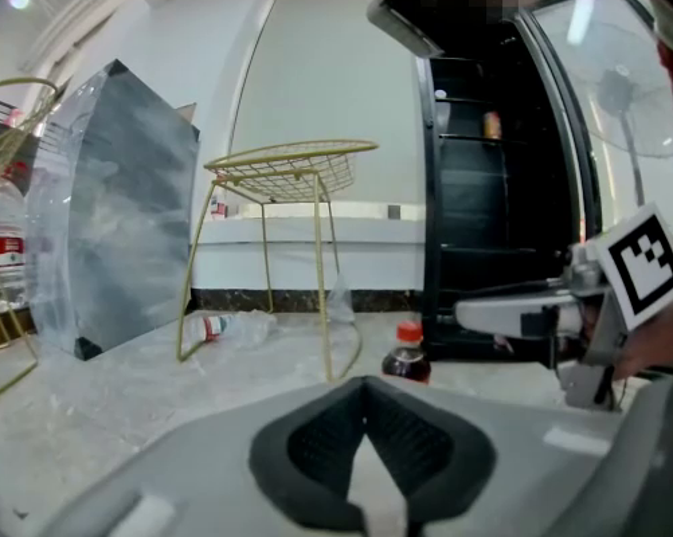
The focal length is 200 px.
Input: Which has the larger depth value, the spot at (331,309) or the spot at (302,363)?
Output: The farther one is the spot at (331,309).
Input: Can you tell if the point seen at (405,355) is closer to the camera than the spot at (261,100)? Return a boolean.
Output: true
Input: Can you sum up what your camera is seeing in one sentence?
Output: I see my gripper in the foreground of a room with a gold wire-framed stool or table, a red-capped bottle of dark liquid, a large grey panel wrapped in plastic and a black shelved cabinet.
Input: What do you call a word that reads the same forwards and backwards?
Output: It is called a palindrome.
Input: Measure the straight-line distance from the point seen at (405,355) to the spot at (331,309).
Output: Just about 41.5 cm.
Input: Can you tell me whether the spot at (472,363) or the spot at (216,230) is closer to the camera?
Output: The spot at (472,363) is the nearer one.
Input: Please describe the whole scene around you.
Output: A gold wire-framed stool or table stands on a pale floor near a white wall, with a plastic bottle and some clear plastic lying on the floor by it. On the left is a large grey panel in clear plastic wrap, and on the right is a dark cabinet with shelves, a fan and a black-and-white square marker. My dark gripper fingers are at the bottom of the view, with a red-capped bottle of dark liquid just beyond them.
